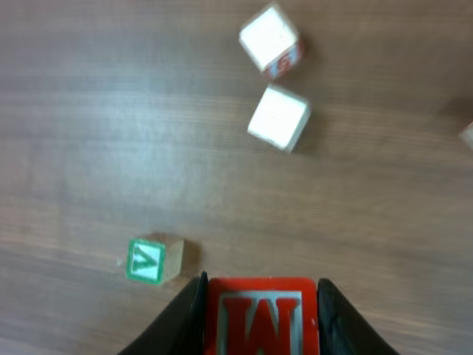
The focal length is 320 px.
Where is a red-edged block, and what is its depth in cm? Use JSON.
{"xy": [262, 317], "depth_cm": 8.3}
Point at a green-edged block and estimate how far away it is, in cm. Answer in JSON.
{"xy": [146, 251], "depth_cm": 22.8}
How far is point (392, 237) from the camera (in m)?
0.221
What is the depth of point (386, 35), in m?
0.224
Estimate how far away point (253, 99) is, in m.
0.244
